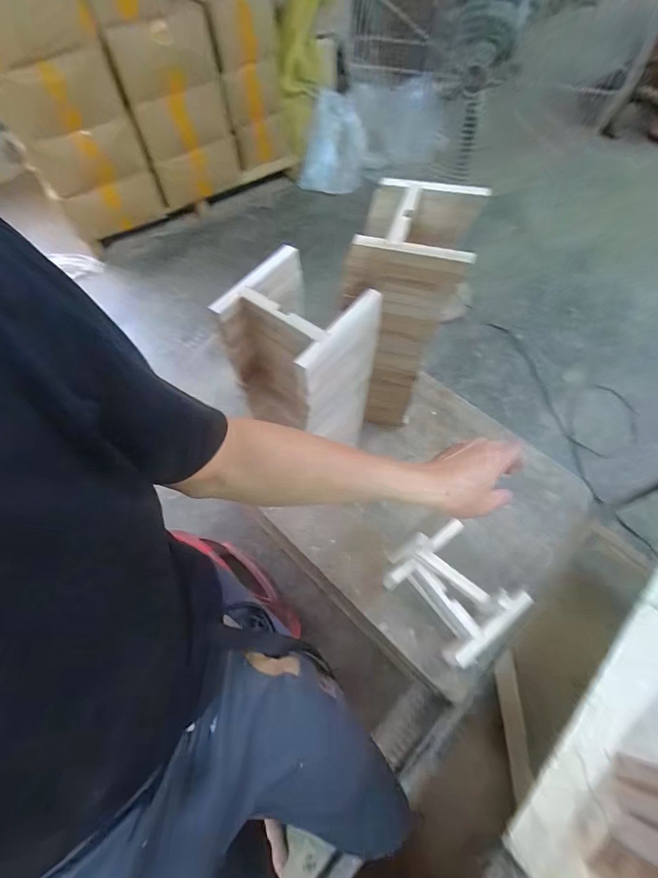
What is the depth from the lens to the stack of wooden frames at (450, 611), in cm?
61.7
